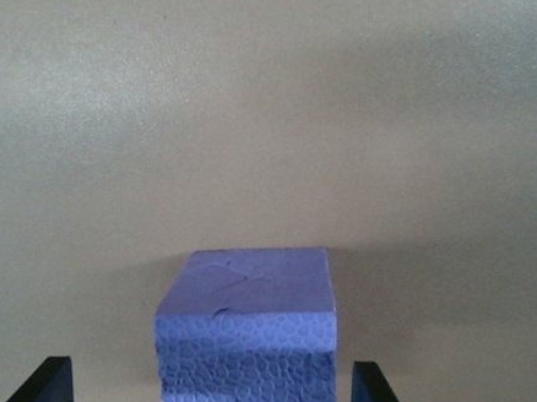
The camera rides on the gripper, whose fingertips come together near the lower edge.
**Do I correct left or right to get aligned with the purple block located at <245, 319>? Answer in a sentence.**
In the photo, the purple block located at <245, 319> is found to the right of the gripper.

